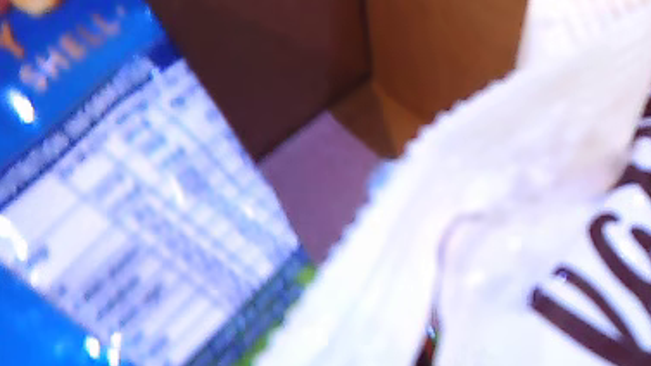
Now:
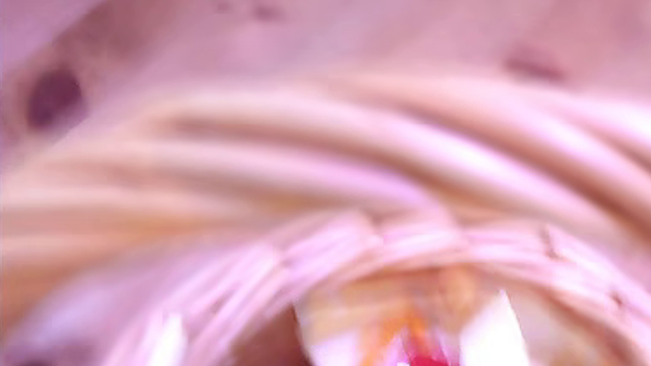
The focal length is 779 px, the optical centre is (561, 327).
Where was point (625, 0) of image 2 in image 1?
out of view
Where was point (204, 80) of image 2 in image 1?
out of view
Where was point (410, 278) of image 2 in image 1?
out of view
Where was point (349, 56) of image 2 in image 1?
out of view
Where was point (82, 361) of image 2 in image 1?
out of view
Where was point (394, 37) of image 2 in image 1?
out of view
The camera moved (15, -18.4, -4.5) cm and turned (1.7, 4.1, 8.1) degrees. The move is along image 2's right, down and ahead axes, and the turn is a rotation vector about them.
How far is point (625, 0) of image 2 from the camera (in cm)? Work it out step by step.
Match in image 1: out of view, so can't triangulate
Estimated depth ~ 45.0 cm
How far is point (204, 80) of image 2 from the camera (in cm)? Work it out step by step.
Match in image 1: out of view, so can't triangulate
Estimated depth ~ 37.7 cm
